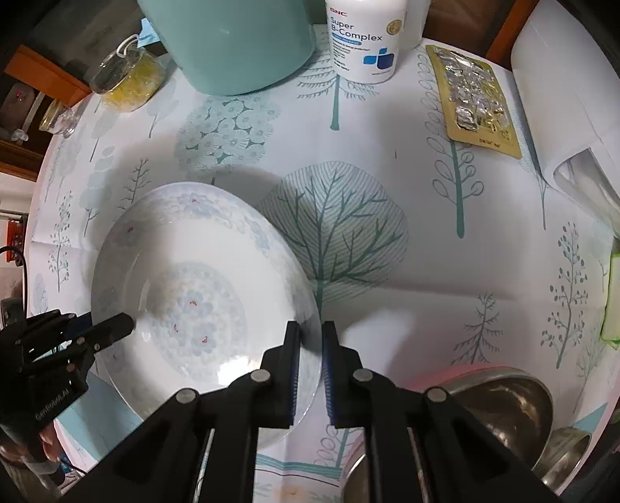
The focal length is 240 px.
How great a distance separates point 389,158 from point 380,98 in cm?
5.2

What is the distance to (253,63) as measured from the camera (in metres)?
0.128

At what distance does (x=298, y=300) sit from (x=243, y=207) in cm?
5.9

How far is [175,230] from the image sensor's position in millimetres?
146

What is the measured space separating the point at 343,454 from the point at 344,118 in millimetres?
236

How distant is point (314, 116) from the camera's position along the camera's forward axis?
149 millimetres

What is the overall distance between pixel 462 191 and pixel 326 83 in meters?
0.124

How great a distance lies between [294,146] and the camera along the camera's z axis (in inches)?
5.86

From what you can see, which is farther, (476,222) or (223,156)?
(223,156)

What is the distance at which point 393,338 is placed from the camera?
0.132 metres

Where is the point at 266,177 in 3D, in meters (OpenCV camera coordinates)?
(-0.028, -0.048, 0.149)

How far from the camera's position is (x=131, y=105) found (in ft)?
0.554

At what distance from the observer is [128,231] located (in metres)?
0.139

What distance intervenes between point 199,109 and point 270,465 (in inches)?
11.59

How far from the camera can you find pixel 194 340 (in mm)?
144

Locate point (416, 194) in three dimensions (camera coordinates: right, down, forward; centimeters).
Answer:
(6.6, -3.6, 13.7)

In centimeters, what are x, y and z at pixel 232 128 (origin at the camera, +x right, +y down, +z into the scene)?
(-5.6, -9.2, 15.6)

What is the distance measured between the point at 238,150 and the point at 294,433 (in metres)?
0.201

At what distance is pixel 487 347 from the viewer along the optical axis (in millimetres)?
122

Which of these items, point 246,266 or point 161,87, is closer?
point 246,266
